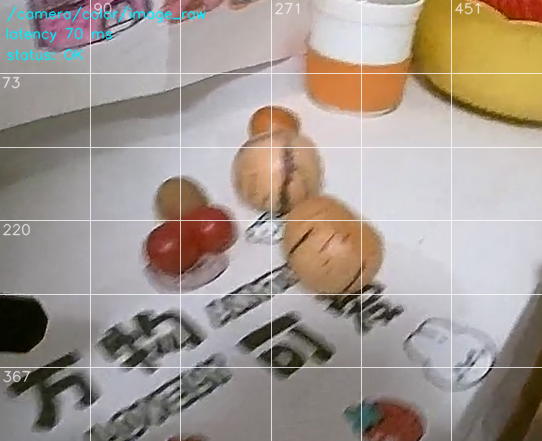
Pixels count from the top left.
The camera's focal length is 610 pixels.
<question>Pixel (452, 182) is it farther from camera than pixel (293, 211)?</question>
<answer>yes</answer>
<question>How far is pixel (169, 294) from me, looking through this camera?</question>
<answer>Close to 28.8 cm.</answer>
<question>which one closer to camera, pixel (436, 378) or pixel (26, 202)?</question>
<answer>Going with pixel (436, 378).</answer>
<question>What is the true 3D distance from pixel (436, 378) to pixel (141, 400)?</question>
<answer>Close to 12.3 cm.</answer>
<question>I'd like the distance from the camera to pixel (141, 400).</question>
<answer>The camera is 23.4 cm from pixel (141, 400).</answer>
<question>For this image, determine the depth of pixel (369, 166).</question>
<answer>Depth: 40.3 cm.</answer>
